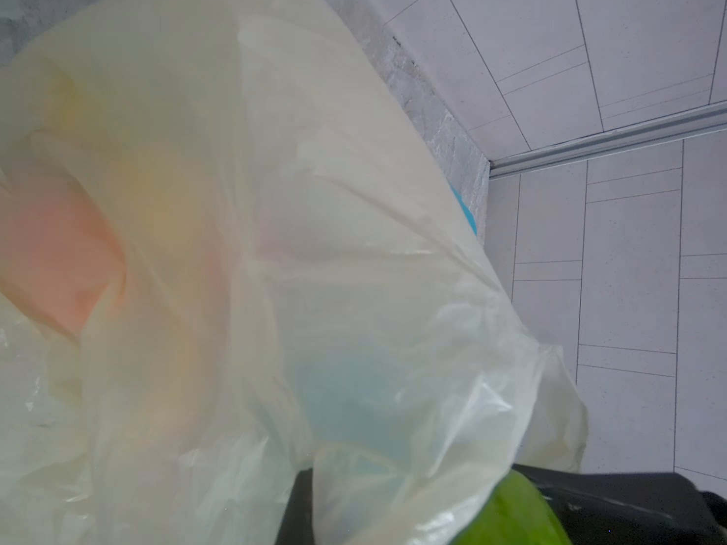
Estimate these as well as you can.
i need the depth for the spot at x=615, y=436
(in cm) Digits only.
68.3
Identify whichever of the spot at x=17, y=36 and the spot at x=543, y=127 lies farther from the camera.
spot at x=543, y=127
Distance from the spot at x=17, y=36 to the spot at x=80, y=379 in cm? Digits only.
19.4
